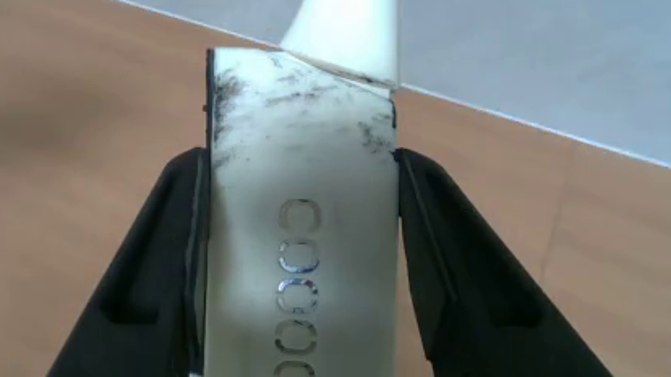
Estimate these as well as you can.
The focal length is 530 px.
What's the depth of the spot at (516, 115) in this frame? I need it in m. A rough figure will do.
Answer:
Somewhere near 0.73 meters.
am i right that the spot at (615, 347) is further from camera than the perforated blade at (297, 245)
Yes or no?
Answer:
yes
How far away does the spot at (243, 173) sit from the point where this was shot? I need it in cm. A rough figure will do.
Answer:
Maybe 13 centimeters.
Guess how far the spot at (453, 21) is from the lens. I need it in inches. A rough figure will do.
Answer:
Around 27 inches.
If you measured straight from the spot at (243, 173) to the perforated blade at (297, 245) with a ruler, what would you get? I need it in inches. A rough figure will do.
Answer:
It's about 1 inch.
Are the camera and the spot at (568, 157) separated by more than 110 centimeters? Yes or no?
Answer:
no
